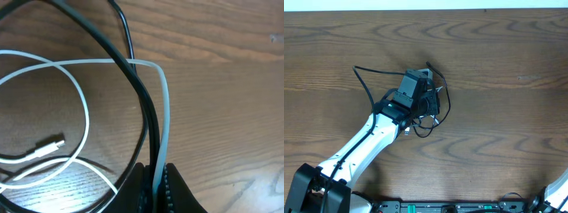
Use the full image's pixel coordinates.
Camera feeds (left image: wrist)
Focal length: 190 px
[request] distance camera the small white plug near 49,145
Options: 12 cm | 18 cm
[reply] 18 cm
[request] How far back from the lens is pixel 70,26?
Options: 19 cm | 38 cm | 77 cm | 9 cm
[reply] 19 cm
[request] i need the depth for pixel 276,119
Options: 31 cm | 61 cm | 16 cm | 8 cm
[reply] 31 cm
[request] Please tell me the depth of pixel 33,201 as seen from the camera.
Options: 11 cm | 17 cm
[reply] 17 cm
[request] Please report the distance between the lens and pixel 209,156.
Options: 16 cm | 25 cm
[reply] 25 cm
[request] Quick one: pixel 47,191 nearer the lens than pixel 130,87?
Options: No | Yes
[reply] Yes
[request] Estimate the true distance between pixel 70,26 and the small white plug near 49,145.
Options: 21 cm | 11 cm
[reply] 11 cm
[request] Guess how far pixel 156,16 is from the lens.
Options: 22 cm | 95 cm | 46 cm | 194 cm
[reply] 22 cm
